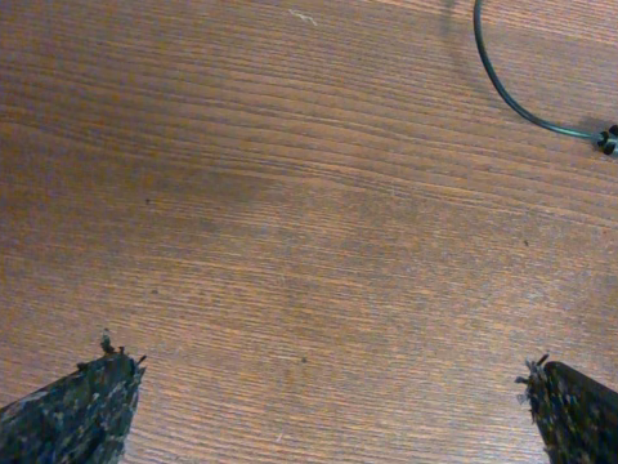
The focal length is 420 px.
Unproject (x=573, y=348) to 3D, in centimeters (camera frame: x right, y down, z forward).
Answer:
(12.4, 5.5, 18.5)

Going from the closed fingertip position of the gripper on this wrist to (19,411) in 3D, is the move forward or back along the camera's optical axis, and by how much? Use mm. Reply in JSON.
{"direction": "back", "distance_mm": 25}

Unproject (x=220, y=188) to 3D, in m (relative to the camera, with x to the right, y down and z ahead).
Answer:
(-0.041, -0.020, 0.203)

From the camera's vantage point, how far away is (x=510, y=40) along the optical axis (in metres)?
0.217

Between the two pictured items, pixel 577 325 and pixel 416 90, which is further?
pixel 416 90

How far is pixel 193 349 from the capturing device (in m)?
0.188

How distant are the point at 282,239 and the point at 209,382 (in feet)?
0.230

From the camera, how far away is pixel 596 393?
73 millimetres

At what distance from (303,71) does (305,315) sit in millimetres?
122

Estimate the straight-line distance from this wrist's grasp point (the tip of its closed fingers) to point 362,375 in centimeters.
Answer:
9.6

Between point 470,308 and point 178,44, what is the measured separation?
195 millimetres

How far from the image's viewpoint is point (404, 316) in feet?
0.621

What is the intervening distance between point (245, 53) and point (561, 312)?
202 mm

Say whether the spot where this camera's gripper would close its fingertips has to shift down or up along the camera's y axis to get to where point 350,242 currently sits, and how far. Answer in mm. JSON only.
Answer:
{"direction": "up", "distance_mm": 29}

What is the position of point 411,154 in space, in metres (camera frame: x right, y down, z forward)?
(0.051, -0.039, 0.205)

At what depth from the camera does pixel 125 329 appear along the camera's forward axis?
0.190 m

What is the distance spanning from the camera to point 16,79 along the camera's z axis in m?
0.216

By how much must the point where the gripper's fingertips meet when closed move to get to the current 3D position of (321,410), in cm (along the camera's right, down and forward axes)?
(-0.2, 4.4, 8.7)

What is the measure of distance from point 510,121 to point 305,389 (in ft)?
0.546

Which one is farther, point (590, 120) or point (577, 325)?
point (590, 120)

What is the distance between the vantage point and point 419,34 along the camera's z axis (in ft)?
0.717

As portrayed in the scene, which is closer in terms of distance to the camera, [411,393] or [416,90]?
[411,393]

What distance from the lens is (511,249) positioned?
0.638ft

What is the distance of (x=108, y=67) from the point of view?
216 mm

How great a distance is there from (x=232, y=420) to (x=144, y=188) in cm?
11.2
